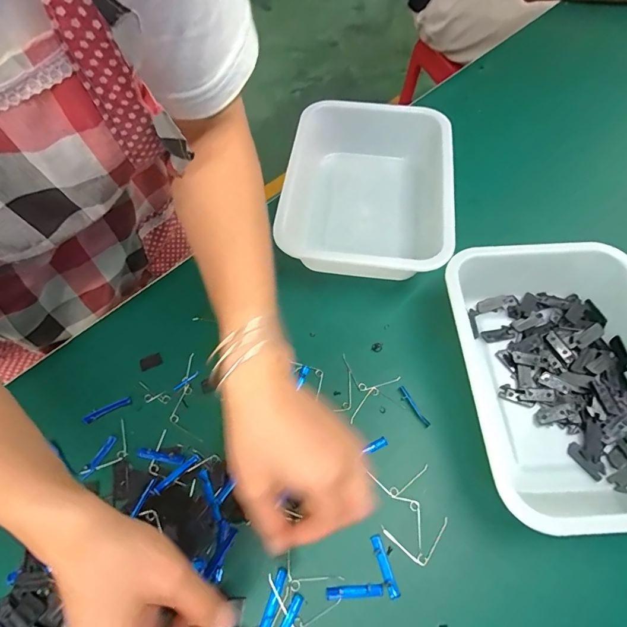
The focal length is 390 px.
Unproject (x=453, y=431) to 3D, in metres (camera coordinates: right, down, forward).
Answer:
(0.130, 0.109, 0.358)

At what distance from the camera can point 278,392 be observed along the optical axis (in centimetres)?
25.4

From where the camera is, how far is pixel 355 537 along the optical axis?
12.75 inches

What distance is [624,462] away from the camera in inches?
13.48

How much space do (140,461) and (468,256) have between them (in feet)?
1.186

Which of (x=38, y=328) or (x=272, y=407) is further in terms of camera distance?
(x=38, y=328)

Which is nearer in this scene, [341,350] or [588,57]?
[341,350]

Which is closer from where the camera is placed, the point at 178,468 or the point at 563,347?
the point at 178,468

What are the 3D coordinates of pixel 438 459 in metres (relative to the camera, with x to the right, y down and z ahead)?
(0.113, 0.132, 0.351)

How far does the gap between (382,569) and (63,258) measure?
0.391m

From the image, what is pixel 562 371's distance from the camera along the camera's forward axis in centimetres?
37.7

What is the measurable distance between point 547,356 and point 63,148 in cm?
43.0

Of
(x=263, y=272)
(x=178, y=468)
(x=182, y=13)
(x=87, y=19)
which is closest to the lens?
(x=87, y=19)

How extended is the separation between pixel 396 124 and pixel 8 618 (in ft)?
2.026

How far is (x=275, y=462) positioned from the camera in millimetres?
241

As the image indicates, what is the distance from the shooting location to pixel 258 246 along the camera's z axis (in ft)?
0.955

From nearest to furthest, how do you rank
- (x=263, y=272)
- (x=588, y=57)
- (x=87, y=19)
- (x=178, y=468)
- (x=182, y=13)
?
(x=87, y=19), (x=182, y=13), (x=263, y=272), (x=178, y=468), (x=588, y=57)

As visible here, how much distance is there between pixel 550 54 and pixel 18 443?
3.471 ft

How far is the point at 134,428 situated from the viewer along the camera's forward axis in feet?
1.209

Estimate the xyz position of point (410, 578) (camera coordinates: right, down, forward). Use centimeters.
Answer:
(7.8, 21.3, 31.2)

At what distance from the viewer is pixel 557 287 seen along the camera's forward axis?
414 mm

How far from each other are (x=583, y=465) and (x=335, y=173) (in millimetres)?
420

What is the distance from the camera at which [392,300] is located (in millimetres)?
423
